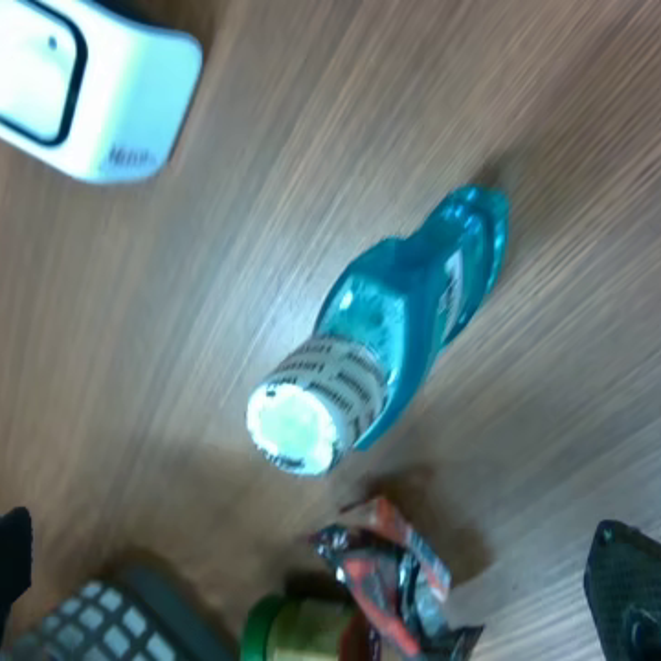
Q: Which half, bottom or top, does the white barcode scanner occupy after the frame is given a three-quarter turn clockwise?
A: bottom
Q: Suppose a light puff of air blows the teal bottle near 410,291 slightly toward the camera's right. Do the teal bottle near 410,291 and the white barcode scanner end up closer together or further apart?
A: further apart
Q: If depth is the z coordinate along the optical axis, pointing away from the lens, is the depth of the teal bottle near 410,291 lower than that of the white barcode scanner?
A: yes
